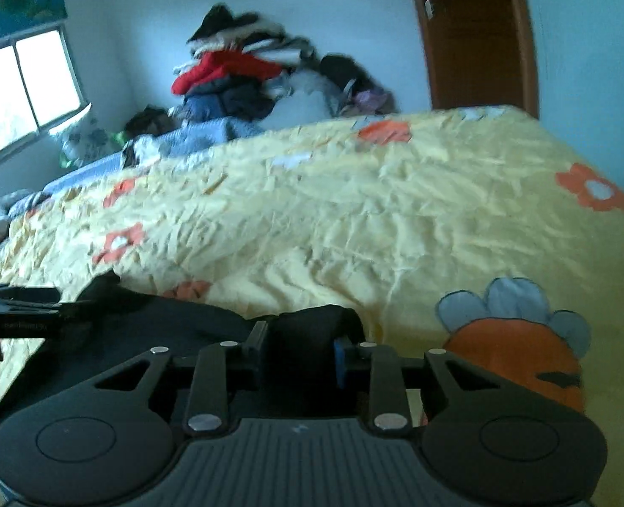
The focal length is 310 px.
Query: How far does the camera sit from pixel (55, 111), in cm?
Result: 175.0 cm
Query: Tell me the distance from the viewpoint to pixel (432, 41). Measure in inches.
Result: 67.1 in
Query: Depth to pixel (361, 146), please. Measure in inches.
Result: 16.5 in
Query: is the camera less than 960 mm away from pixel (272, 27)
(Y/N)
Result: N
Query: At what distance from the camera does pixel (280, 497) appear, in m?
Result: 0.038 m
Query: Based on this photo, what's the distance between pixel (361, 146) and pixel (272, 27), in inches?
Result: 80.8 in
